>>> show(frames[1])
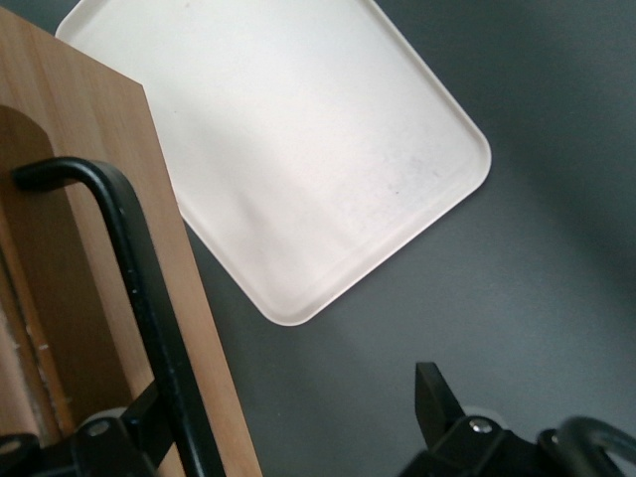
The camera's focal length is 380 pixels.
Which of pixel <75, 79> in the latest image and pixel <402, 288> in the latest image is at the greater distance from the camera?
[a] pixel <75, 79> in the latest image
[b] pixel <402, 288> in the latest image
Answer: b
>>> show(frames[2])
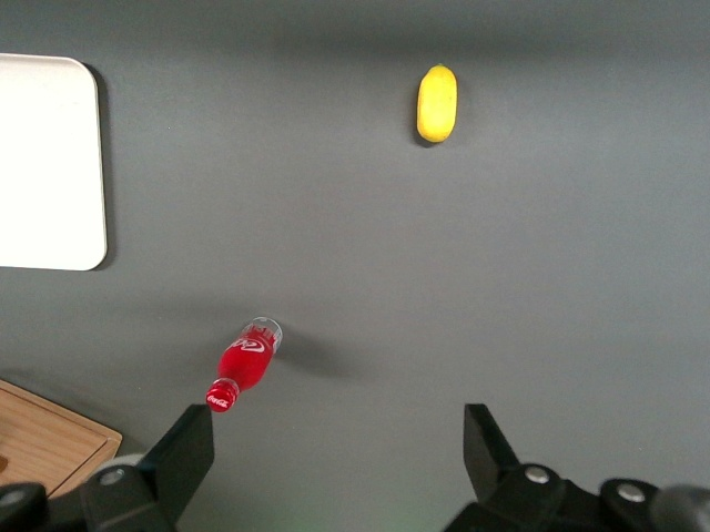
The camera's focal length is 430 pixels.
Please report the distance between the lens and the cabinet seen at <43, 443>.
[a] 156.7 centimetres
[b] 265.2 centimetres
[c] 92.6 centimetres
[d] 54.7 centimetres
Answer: d
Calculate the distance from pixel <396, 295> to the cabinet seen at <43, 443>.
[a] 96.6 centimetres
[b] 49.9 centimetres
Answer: b
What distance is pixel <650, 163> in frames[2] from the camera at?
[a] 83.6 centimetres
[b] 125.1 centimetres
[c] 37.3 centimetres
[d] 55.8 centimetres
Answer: d
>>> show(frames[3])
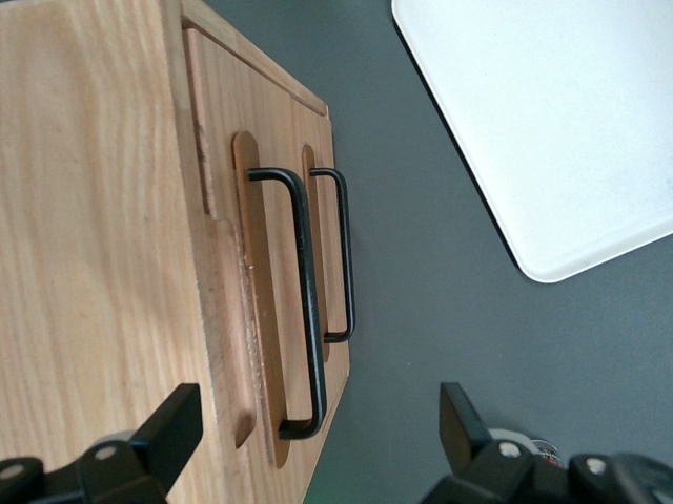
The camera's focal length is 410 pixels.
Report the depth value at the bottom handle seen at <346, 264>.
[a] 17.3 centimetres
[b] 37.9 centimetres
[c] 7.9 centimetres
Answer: b
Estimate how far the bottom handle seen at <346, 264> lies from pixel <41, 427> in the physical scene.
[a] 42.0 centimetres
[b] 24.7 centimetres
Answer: b
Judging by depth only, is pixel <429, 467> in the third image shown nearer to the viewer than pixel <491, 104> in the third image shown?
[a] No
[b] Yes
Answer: a
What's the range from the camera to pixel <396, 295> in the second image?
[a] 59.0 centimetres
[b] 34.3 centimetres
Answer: a
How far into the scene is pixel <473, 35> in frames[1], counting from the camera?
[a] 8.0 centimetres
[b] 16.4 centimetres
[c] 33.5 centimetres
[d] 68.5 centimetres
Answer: c
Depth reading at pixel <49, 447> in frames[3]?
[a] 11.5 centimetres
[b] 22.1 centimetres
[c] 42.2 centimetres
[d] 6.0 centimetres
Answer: b
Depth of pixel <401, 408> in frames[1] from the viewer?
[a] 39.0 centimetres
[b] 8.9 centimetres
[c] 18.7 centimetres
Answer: a
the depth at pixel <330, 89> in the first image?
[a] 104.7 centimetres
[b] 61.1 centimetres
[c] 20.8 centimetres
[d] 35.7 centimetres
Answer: d
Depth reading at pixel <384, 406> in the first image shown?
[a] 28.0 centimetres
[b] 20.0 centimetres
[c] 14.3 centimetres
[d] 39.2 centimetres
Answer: d
